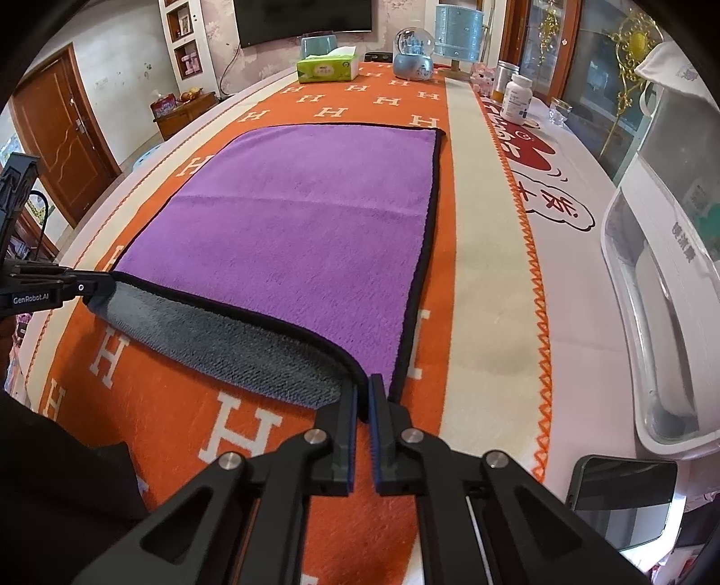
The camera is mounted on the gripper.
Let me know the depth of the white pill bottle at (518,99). Looks like 13.0 in.
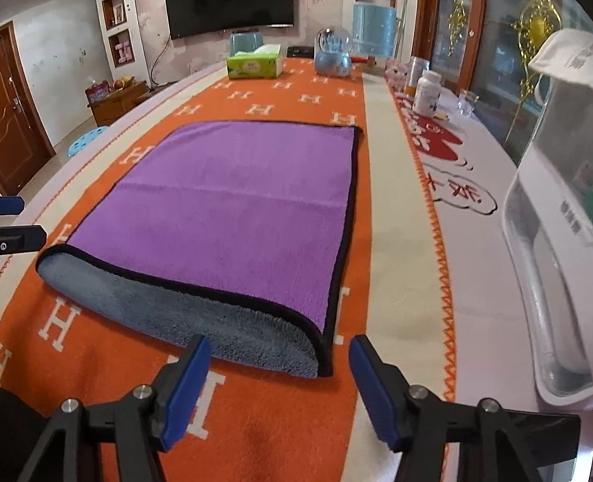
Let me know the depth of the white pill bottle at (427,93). Looks like 17.4 in.
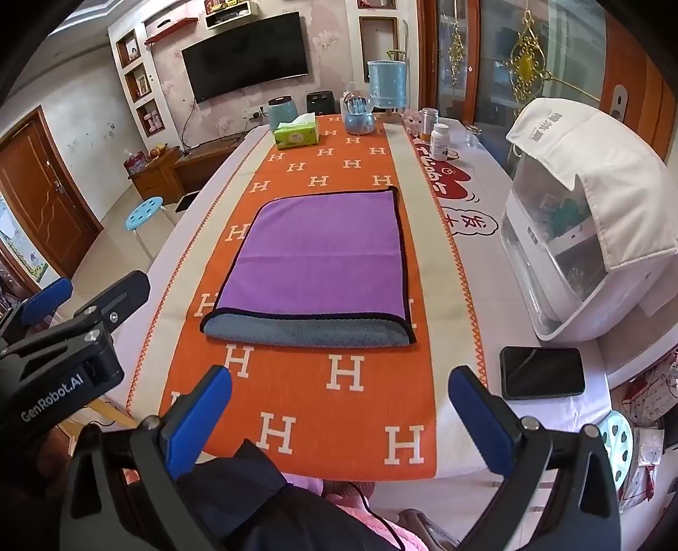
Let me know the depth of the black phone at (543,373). Looks like 10.4 in.
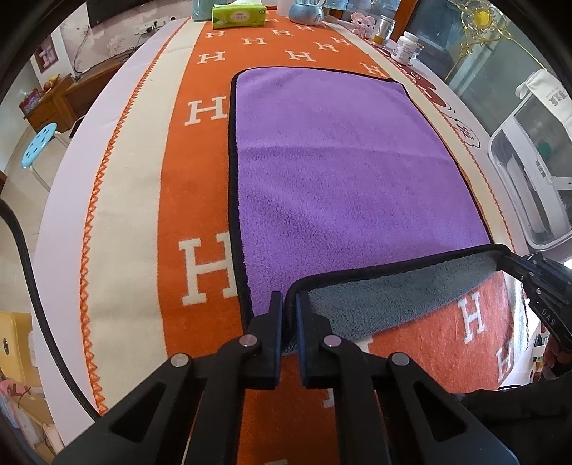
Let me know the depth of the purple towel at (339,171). Looks like 7.2 in.
